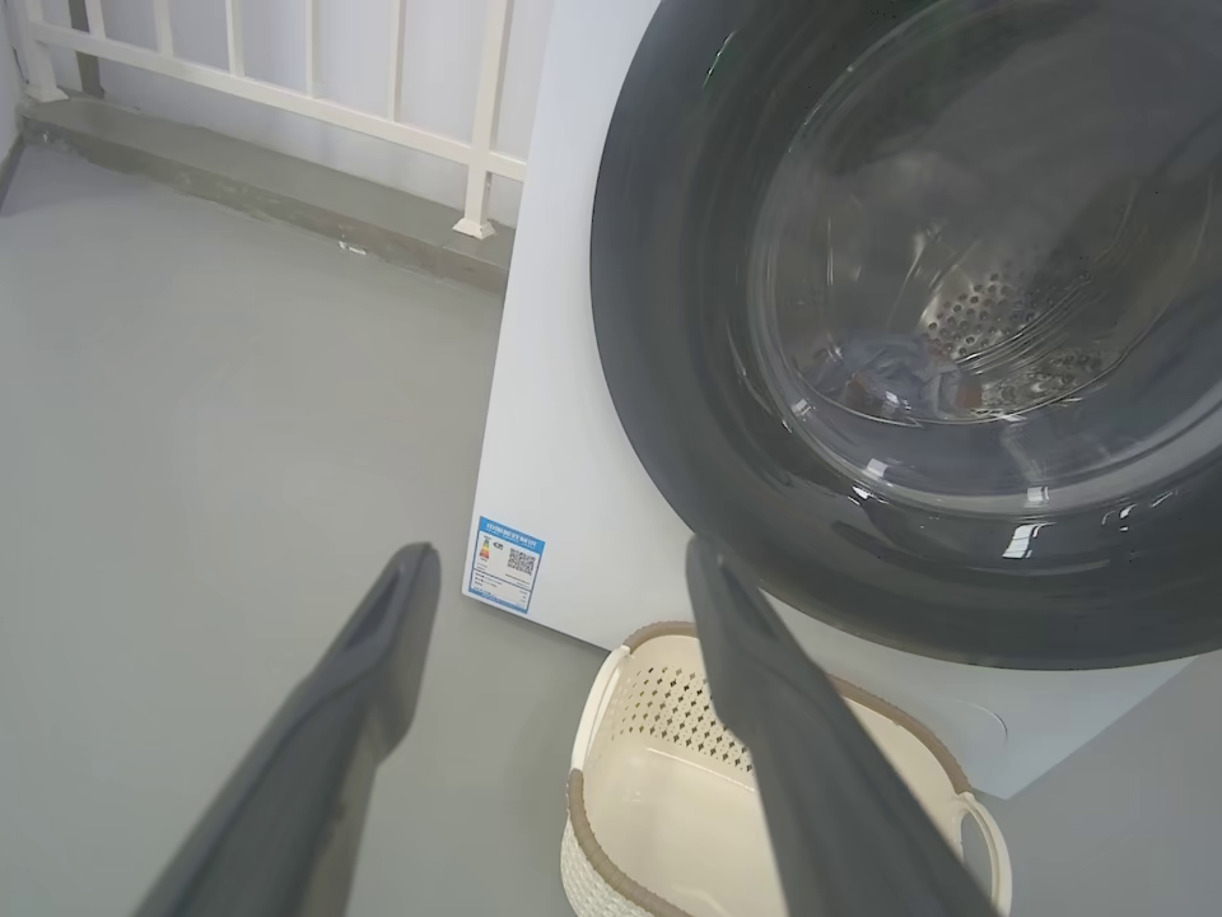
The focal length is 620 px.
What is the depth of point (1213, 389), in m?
0.375
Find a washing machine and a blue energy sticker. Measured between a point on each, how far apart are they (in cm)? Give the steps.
Washing machine: pixel (951, 284), depth: about 40.1 cm
Blue energy sticker: pixel (504, 549), depth: about 60.8 cm
Gap in the image plane: about 37.3 cm
Depth gap = 60.8 - 40.1 = 20.7 cm
Distance = sqrt(gap in the image plane^2 + depth gap^2) = sqrt(37.3^2 + 20.7^2) = 42.7 cm
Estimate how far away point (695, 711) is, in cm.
57.9
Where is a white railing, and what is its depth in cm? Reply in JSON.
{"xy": [46, 36], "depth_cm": 123.5}
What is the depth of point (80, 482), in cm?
69.5
